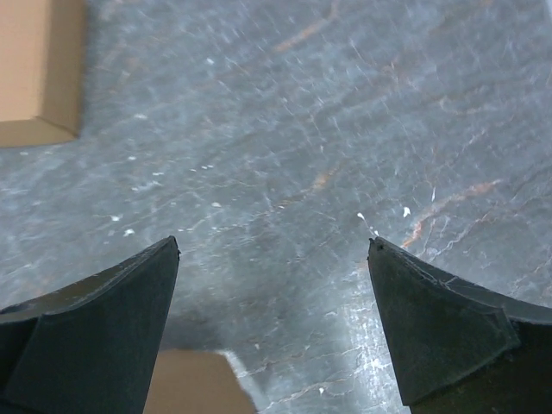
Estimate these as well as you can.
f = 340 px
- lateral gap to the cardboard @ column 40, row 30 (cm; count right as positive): -26
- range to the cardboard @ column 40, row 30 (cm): 37
